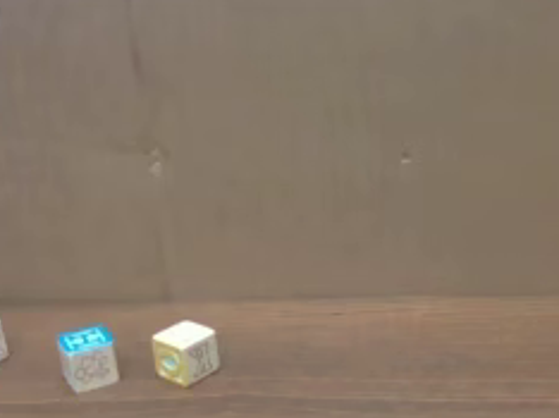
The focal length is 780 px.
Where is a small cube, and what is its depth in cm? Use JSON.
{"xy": [185, 349], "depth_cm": 50.1}
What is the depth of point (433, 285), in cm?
63.8
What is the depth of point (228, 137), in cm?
58.8
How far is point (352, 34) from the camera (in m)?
0.556
